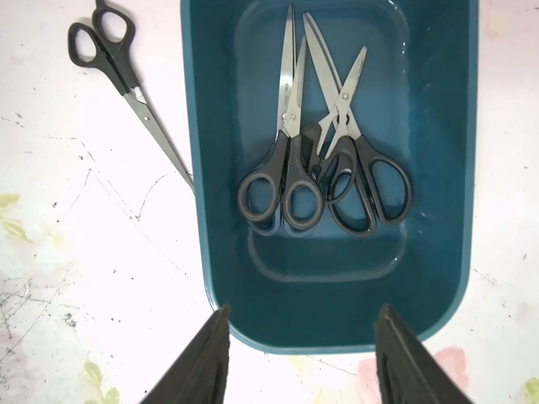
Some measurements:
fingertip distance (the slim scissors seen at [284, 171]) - 0.12 m
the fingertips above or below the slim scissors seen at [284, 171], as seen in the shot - below
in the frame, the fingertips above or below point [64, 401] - above
